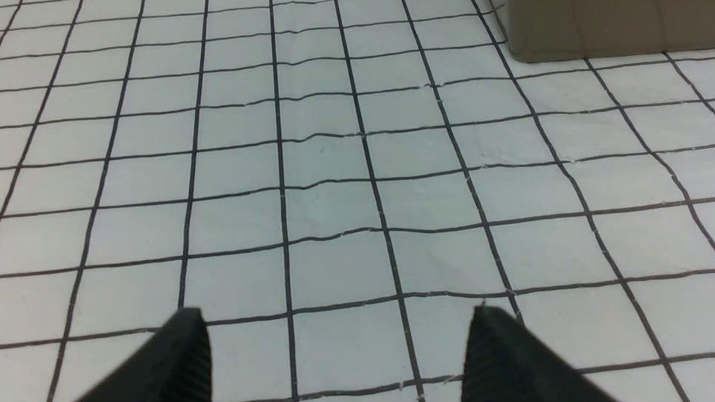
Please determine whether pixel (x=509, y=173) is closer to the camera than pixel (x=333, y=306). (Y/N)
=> N
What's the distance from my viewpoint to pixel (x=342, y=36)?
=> around 44.8 cm
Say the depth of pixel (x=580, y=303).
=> around 28.7 cm
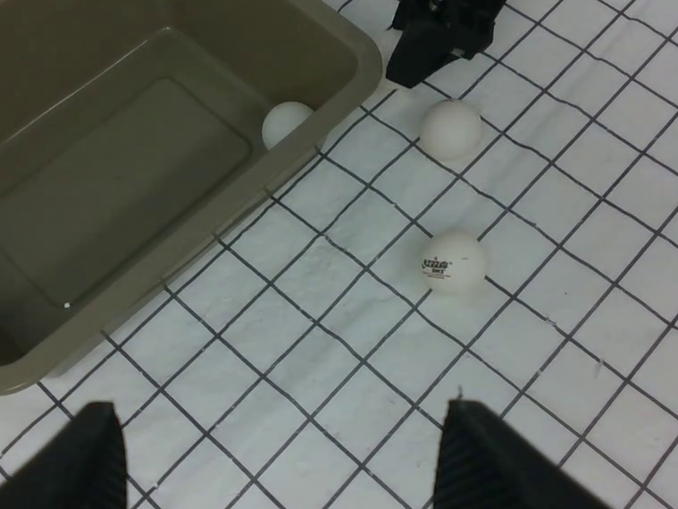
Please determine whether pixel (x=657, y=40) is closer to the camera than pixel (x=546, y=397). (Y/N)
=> N
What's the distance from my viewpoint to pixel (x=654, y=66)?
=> around 60.5 cm
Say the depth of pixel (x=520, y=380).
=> around 48.8 cm
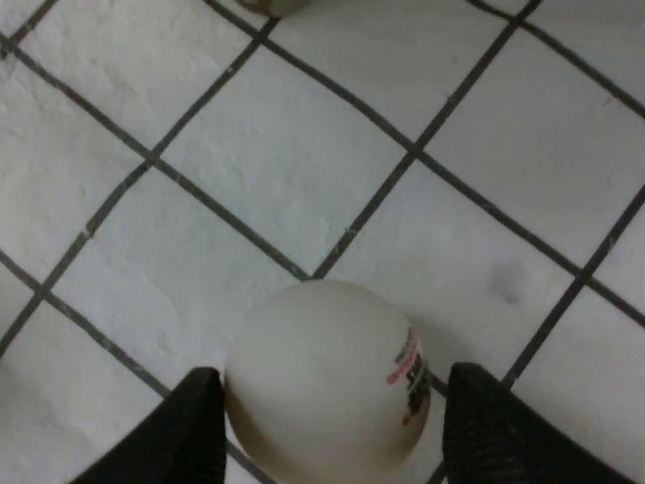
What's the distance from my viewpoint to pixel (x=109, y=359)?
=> around 13.7 cm
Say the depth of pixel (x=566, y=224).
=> around 14.1 cm
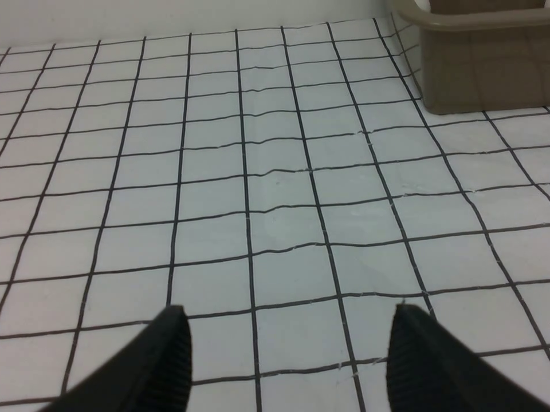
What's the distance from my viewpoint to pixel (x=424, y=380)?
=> around 9.5 cm
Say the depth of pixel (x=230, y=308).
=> around 28.5 cm
